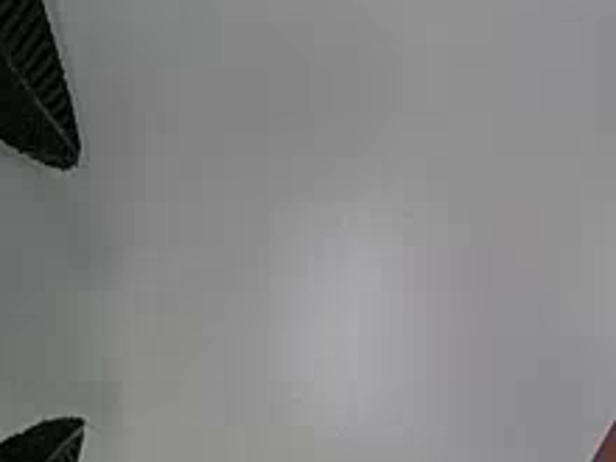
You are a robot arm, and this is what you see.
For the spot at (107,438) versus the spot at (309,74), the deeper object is the spot at (107,438).
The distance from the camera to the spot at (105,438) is 9.5 inches.
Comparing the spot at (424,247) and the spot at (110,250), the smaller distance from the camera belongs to the spot at (110,250).
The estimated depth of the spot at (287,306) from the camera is 9.9 inches.
